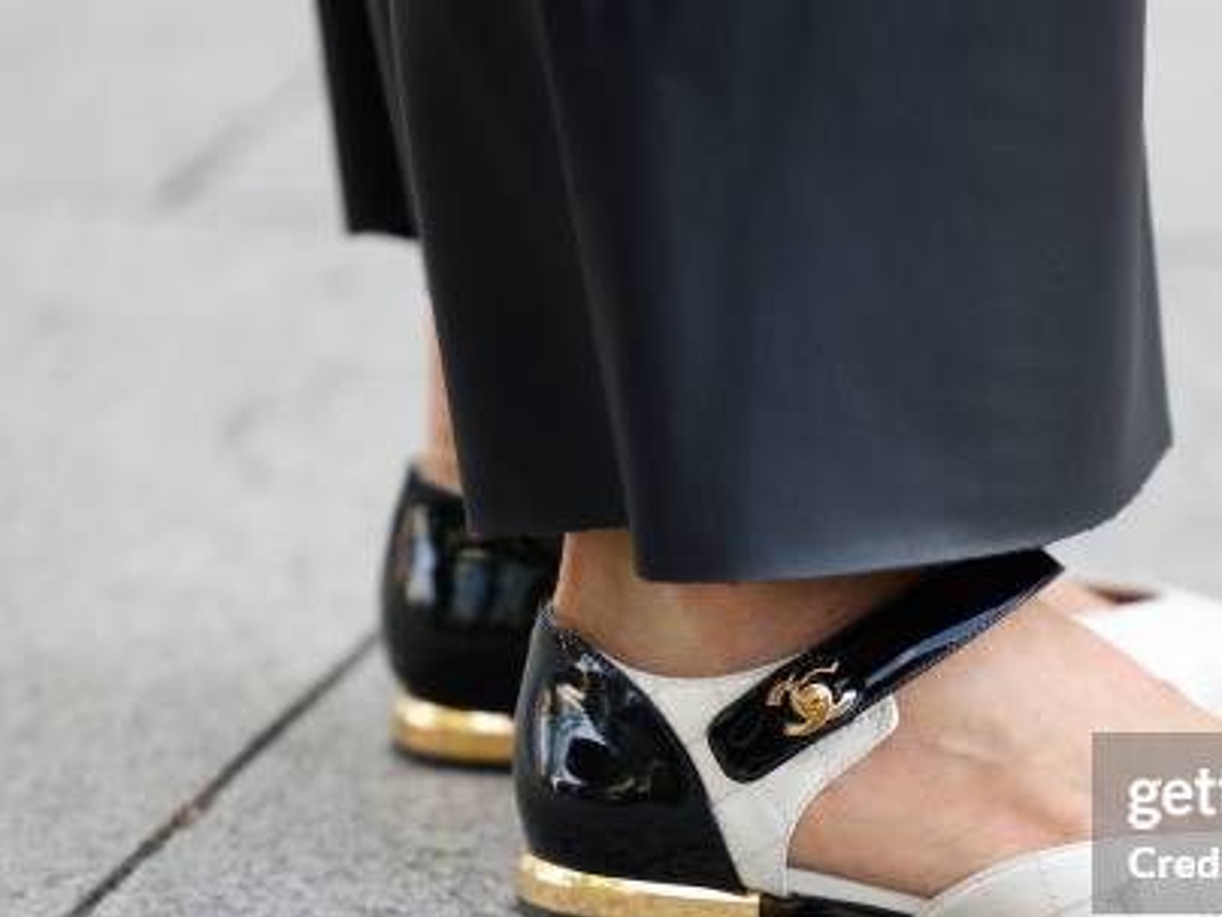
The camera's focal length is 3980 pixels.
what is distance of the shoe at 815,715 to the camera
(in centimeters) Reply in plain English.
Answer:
Around 91.7 centimetres.
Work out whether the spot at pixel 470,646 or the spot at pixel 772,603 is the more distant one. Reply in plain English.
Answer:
The farther one is the spot at pixel 470,646.
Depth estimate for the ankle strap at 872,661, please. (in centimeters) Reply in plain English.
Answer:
The depth is 91.6 centimetres.
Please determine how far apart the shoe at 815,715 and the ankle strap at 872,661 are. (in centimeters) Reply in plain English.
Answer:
About 1.8 centimetres, straight-line.
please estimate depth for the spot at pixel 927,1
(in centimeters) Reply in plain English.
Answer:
Depth: 85.1 centimetres.
